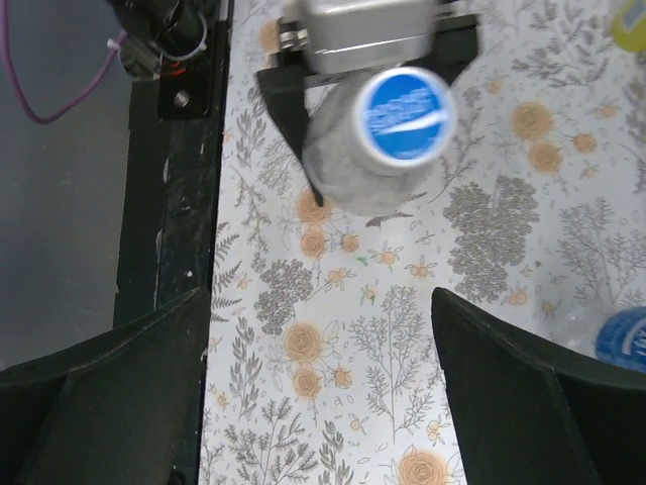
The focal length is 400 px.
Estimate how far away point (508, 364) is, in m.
0.087
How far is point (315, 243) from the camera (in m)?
0.430
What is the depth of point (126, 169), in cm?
49.1
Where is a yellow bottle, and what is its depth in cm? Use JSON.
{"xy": [629, 22], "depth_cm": 36.7}
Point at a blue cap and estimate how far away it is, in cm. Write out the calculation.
Pixel: (405, 108)
Edges: (356, 130), (454, 104)
Span in pixels = √((454 - 356)² + (130 - 104)²) = 101 px
Real span ≈ 2.9 cm
Depth = focal length · real span / span in pixels = 400 · 2.9 / 101 = 11.5 cm
